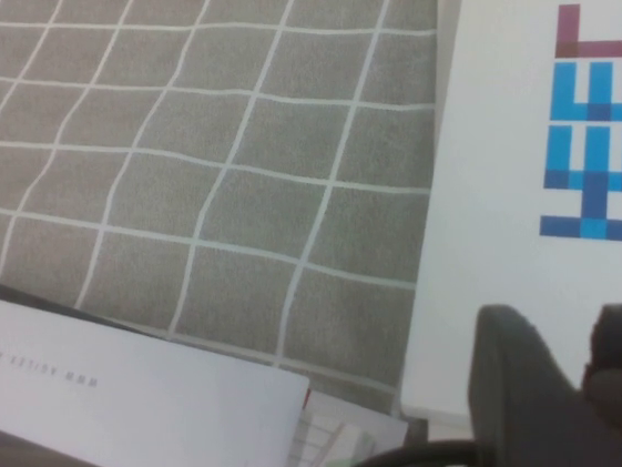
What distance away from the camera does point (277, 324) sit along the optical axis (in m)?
0.251

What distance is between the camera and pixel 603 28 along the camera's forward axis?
0.826 ft

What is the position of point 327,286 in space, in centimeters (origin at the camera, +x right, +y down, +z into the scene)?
(0.6, 2.0, 25.2)

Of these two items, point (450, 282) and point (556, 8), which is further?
point (556, 8)

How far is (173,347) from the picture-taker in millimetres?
240

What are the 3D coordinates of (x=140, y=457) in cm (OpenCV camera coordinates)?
(-5.7, 7.5, 22.4)

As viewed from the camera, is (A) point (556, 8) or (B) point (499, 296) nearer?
(B) point (499, 296)

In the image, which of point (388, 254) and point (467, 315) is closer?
point (467, 315)

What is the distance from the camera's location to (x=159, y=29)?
0.348 m

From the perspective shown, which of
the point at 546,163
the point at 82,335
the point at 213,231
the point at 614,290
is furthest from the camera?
the point at 213,231

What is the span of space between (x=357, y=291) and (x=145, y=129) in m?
0.138

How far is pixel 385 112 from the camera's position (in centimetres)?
28.0

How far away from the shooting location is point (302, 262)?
25.9cm

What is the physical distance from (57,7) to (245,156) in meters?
0.177

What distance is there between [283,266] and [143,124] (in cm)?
11.1

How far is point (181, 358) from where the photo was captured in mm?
237

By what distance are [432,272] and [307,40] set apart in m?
0.139

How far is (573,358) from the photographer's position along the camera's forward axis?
204 mm

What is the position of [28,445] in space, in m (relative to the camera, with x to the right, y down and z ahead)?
(-0.101, 0.076, 0.240)

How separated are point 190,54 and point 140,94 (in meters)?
0.032

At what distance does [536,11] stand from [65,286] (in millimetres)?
223

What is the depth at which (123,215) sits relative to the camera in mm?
297

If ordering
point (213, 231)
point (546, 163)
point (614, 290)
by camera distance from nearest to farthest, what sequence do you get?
point (614, 290) → point (546, 163) → point (213, 231)
